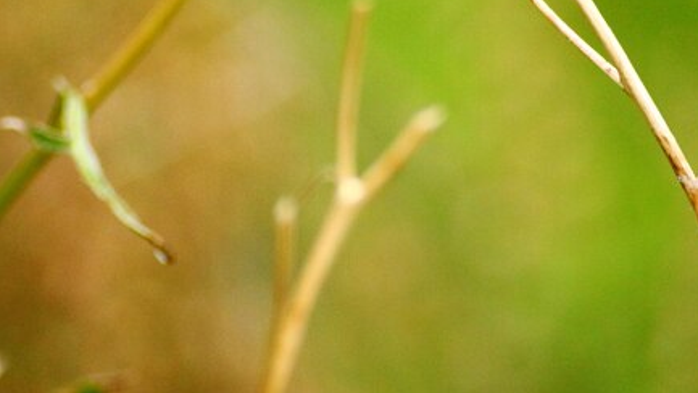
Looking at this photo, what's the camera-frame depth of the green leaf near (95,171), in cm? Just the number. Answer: 29.2
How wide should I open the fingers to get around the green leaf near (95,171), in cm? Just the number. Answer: 0.4
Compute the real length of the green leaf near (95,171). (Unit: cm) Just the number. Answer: 4.2
